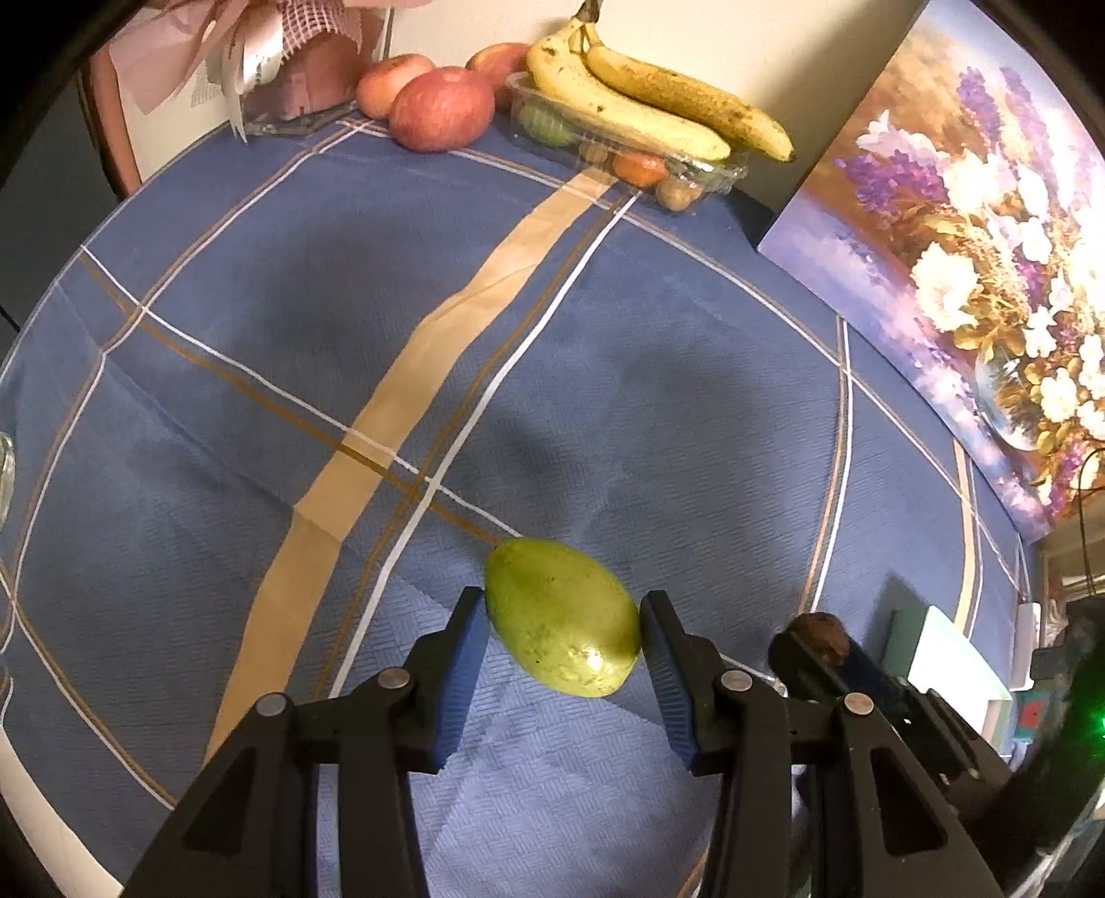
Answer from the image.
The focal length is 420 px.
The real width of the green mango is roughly 4.8 cm.
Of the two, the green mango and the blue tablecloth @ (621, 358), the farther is the blue tablecloth.
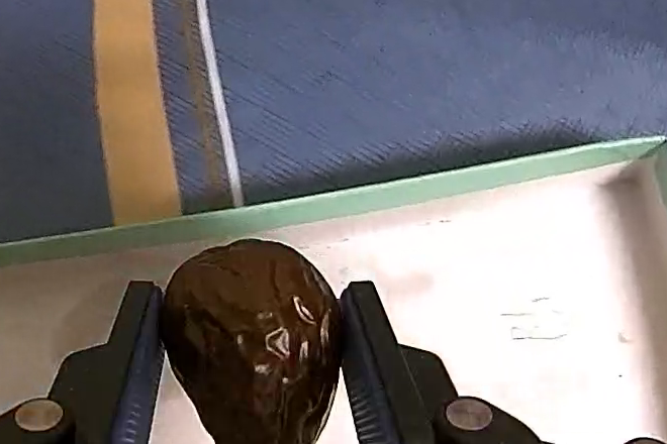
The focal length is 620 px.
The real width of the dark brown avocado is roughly 3.2 cm.
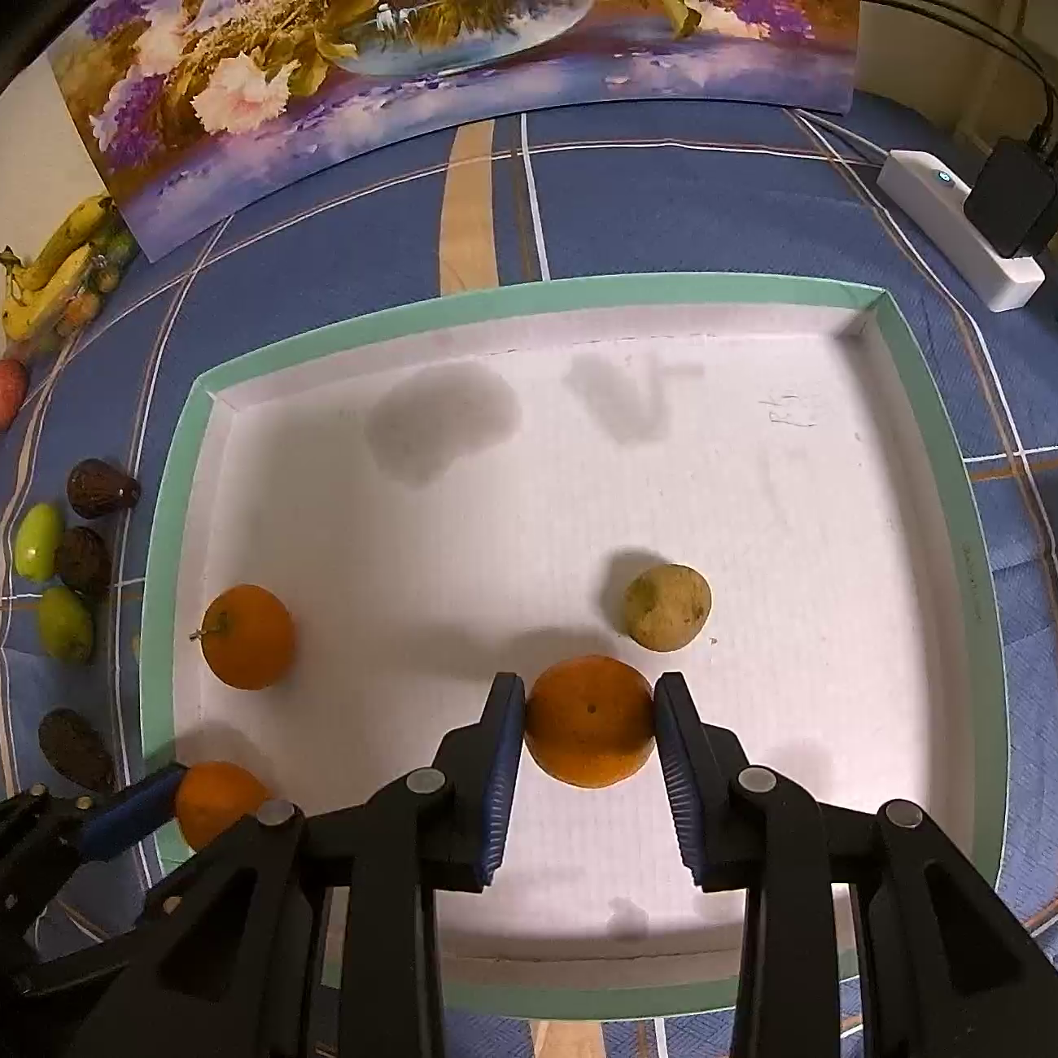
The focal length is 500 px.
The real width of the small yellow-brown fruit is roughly 2.4 cm.
